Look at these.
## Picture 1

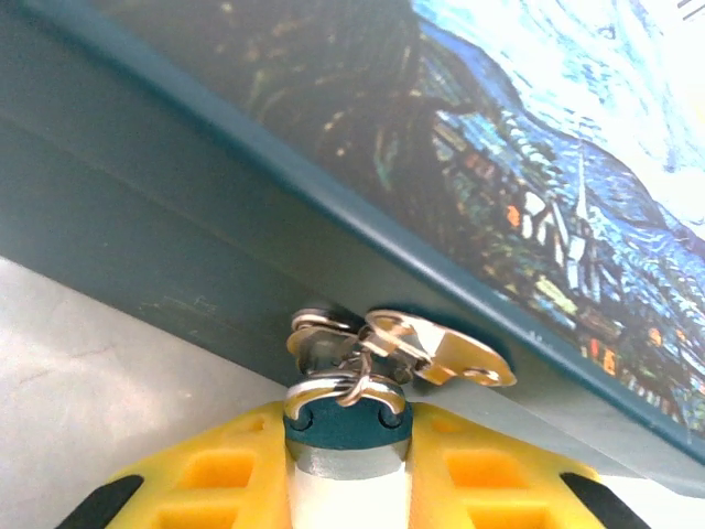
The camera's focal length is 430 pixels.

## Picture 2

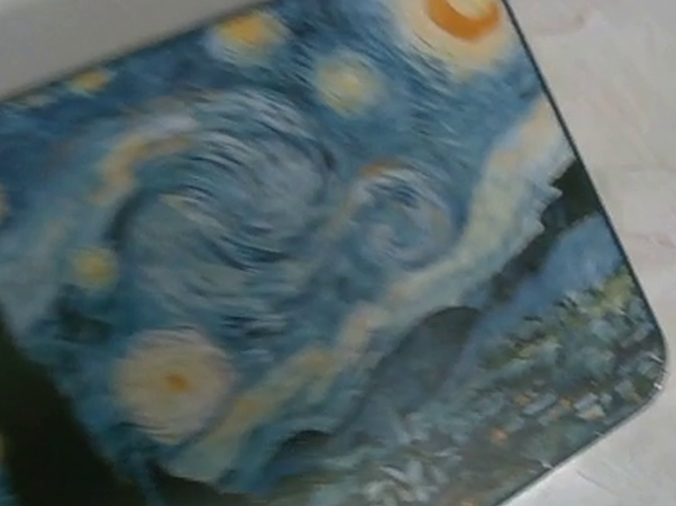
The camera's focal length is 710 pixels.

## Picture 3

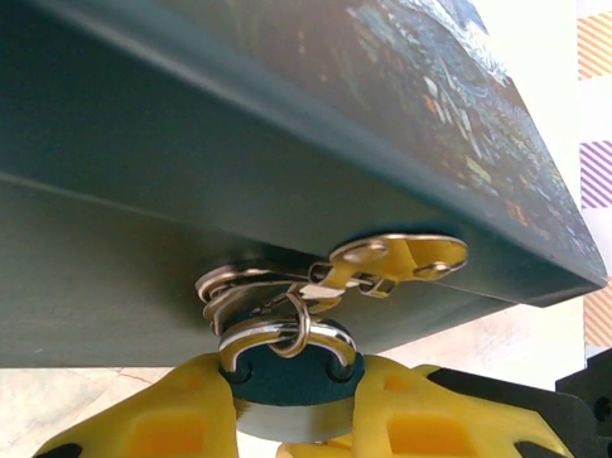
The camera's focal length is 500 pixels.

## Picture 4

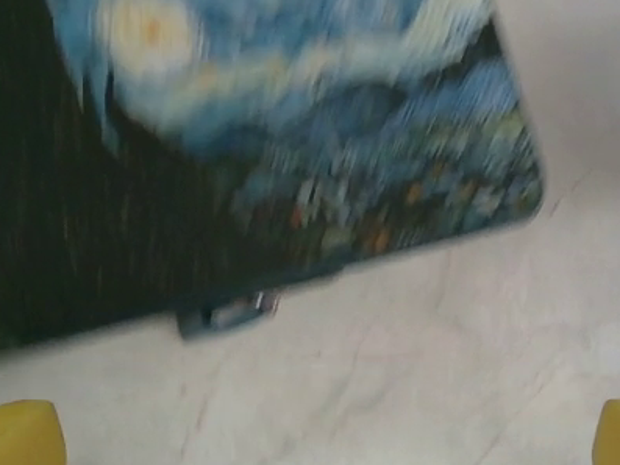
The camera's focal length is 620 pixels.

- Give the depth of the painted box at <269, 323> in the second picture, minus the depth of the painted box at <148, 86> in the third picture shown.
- 11.6 cm
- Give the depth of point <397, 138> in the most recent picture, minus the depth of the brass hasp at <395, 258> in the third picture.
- 9.4 cm
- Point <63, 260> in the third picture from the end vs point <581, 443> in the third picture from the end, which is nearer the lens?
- point <63, 260> in the third picture from the end
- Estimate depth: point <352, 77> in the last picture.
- 15.7 cm
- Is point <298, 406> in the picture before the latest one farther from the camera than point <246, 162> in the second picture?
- no
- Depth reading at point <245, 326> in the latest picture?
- 21.1 cm
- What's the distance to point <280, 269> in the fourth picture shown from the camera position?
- 13.8 cm
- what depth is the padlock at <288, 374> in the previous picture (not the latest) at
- 8.7 cm
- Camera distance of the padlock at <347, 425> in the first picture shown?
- 8.0 cm
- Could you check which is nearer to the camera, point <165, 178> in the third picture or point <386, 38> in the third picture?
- point <165, 178> in the third picture
